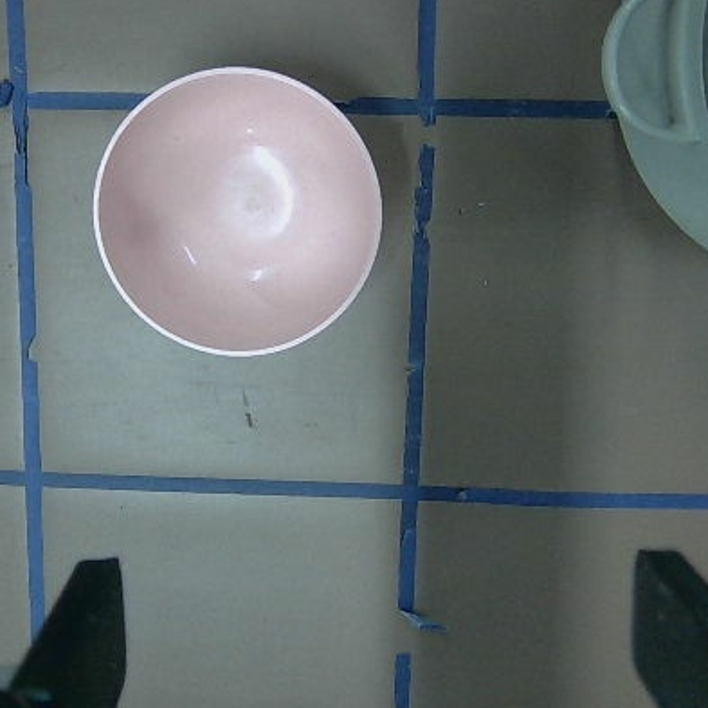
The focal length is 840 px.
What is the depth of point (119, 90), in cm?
48.8
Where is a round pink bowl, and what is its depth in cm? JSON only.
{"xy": [240, 202], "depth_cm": 49.1}
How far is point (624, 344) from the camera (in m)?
0.50
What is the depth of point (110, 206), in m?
0.44
